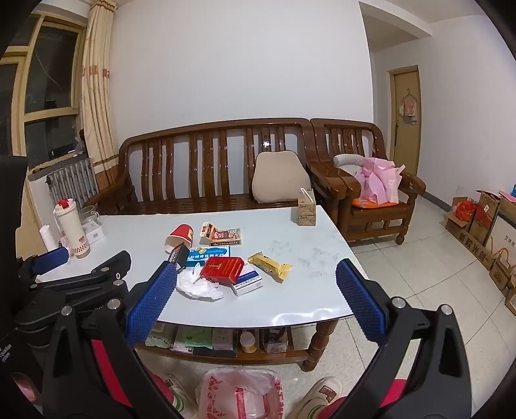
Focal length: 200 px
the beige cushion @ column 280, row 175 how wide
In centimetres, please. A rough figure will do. 39 centimetres
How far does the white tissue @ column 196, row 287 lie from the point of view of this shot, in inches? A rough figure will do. 14 inches
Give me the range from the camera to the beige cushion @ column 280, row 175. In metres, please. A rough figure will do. 1.36 metres
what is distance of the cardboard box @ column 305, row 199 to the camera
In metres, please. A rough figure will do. 0.60 metres
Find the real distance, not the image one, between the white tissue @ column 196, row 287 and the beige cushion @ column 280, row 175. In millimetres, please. 1106 millimetres
